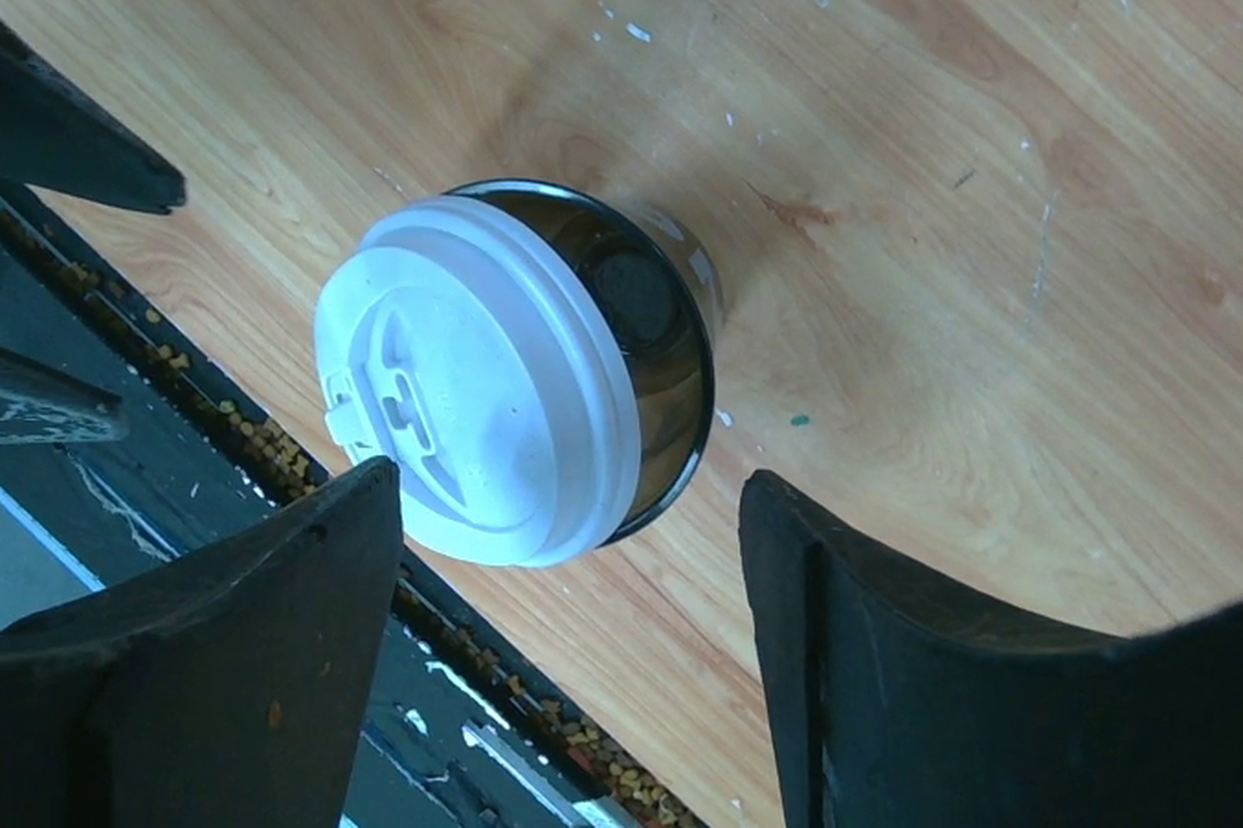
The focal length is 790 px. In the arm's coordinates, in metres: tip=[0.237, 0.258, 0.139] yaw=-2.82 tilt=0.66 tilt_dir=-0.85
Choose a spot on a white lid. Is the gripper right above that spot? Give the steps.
White lid: at (469, 364)
Going straight down, the gripper lands at: (583, 462)
Offset right in the picture ≈ -0.025 m
Offset up in the picture ≈ 0.018 m
Picture right, in the arm's axes = (cos(yaw), sin(yaw)) = (cos(-2.82), sin(-2.82)) = (-0.949, -0.316)
Picture up, in the arm's axes = (-sin(yaw), cos(yaw)) = (0.316, -0.949)
Move = offset right × picture right + offset up × picture up = -0.025 × (-0.949, -0.316) + 0.018 × (0.316, -0.949) = (0.029, -0.009) m
Target = tip + move = (0.237, 0.258) + (0.029, -0.009) = (0.266, 0.249) m
Distance to move = √(0.029² + (-0.009)²) = 0.030 m
Lined up (within 0.02 m)? 0.030 ≥ 0.02, so no
